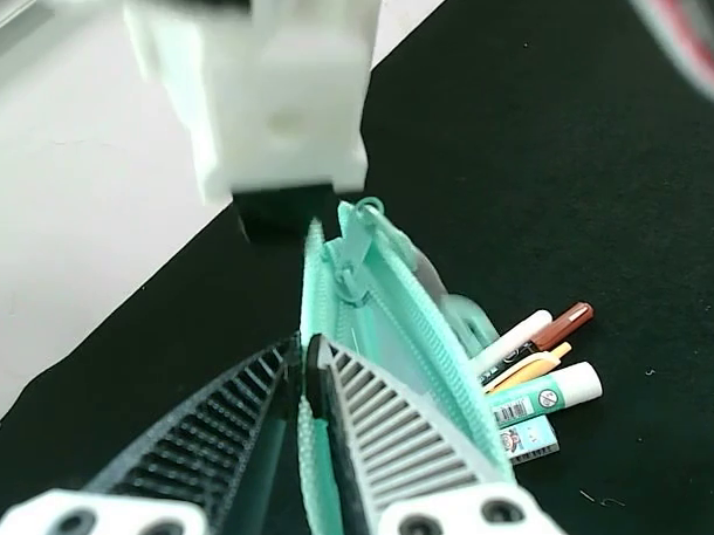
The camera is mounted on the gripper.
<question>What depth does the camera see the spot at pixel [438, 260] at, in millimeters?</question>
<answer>The depth is 336 mm.</answer>
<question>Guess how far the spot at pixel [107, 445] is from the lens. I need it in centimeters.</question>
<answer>Maybe 33.6 cm.</answer>
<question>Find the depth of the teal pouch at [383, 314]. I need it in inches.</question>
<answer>I'd say 6.5 in.</answer>
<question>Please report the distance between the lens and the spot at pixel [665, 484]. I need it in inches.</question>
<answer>The spot at pixel [665, 484] sits about 9.9 in away.</answer>
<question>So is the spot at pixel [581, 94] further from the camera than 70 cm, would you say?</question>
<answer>no</answer>
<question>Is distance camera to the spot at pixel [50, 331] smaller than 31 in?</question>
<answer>yes</answer>
